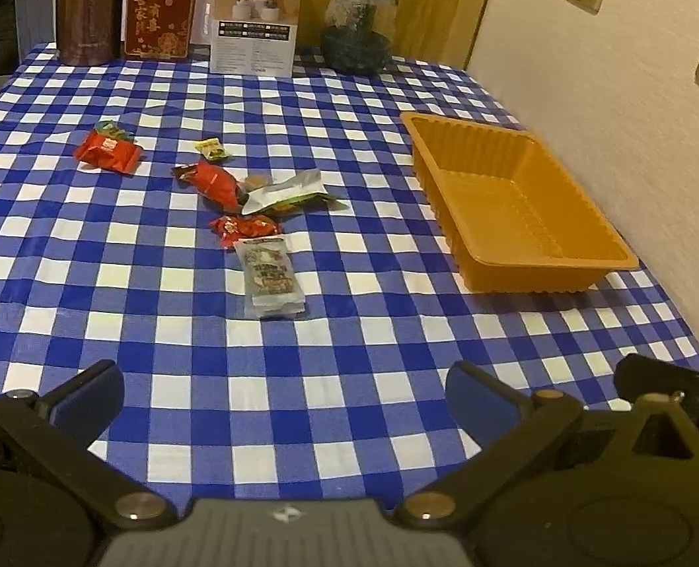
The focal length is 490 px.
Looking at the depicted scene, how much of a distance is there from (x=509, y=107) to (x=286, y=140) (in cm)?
48.2

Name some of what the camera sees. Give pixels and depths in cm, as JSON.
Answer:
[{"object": "red box", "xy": [160, 10], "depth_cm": 63.9}, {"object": "silver-and-green pouch", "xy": [289, 194], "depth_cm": 49.1}, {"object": "blue-and-white checked tablecloth", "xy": [35, 290], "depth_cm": 34.4}, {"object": "small yellow candy", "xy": [213, 149], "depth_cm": 53.8}, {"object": "brown canister", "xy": [89, 2], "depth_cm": 57.9}, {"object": "small red candy", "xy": [244, 227], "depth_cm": 44.3}]

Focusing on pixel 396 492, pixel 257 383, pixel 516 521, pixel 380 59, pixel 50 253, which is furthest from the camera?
pixel 380 59

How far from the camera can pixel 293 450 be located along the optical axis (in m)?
0.316

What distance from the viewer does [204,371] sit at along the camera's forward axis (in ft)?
1.121

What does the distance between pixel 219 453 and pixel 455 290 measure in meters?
0.270

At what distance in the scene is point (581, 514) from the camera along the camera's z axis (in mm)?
59

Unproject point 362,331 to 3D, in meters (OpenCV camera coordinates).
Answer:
(0.011, 0.040, 0.406)

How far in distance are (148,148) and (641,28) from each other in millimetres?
683

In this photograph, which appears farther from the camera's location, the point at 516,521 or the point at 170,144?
the point at 170,144

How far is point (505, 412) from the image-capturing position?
10.5 centimetres

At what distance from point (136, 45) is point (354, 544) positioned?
2.673 ft

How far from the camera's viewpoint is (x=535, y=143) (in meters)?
0.622

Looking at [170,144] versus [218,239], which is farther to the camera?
[170,144]

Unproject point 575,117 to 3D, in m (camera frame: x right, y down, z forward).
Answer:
(0.367, -0.253, 0.695)

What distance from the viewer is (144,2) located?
24.47 inches

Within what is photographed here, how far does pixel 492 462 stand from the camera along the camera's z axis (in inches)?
2.91

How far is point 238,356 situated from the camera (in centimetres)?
36.1
